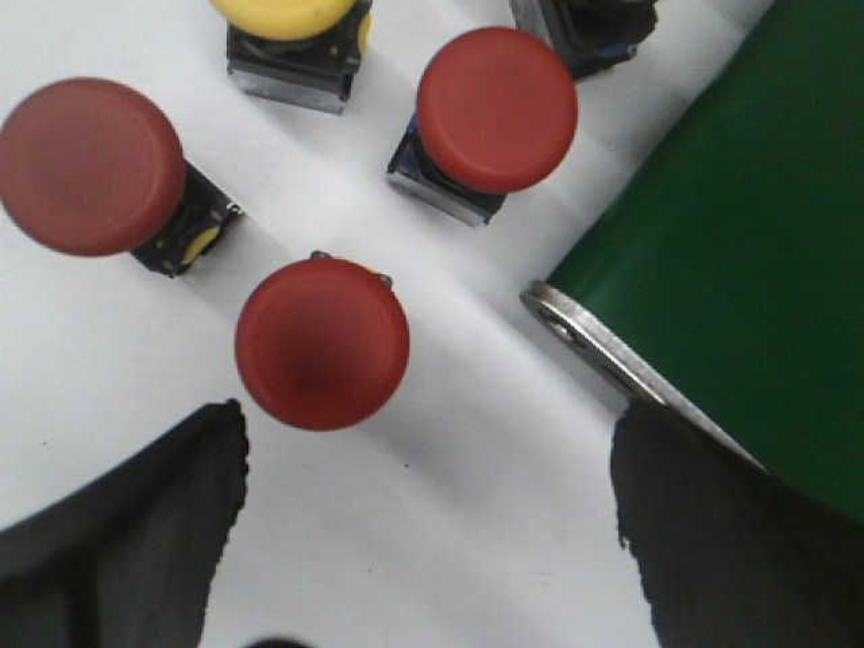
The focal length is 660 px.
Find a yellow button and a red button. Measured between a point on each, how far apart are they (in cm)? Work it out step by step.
Yellow button: at (284, 23), depth ≈ 14.8 cm
Red button: at (91, 154), depth ≈ 14.1 cm
Gap in the image plane ≈ 5.0 cm
Depth gap = 14.8 − 14.1 = 0.7 cm
Total distance = √(gap in the image plane² + depth gap²) = √(5.0² + 0.7²) = 5.0 cm
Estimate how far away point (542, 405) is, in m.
0.227
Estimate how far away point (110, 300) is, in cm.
21.1
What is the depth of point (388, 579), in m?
0.220
